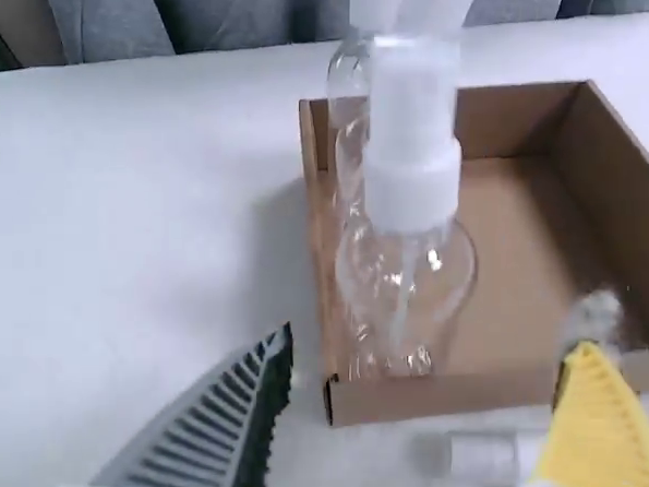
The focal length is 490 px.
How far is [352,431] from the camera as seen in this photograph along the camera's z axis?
0.21 m

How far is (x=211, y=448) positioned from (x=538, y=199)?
0.26 metres

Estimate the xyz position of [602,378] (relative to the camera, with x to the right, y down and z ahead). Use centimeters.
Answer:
(5.9, 2.9, 10.4)

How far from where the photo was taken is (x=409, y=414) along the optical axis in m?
0.20

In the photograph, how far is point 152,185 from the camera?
0.31 metres

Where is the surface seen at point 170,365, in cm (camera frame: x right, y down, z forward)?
(-7.2, 5.7, 22.9)

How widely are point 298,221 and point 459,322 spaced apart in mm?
109

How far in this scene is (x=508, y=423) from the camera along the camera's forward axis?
0.21m

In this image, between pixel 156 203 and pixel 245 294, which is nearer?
pixel 245 294

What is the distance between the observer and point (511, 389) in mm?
188

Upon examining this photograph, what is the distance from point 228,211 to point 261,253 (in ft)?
0.13

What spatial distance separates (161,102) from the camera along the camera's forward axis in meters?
0.37

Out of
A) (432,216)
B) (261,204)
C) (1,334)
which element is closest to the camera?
(432,216)

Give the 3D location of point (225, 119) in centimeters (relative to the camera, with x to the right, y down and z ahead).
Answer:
(-7.1, -8.9, 35.6)

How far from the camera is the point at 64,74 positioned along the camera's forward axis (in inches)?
16.13

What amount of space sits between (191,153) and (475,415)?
237mm

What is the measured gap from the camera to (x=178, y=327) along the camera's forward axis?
0.24m

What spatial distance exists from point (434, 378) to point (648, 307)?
12.8cm

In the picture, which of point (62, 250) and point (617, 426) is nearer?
point (617, 426)

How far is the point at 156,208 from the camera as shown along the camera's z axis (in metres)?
0.30

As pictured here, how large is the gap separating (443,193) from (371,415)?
0.11 m

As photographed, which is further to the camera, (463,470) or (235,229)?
(235,229)

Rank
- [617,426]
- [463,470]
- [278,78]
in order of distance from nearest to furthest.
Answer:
[617,426], [463,470], [278,78]
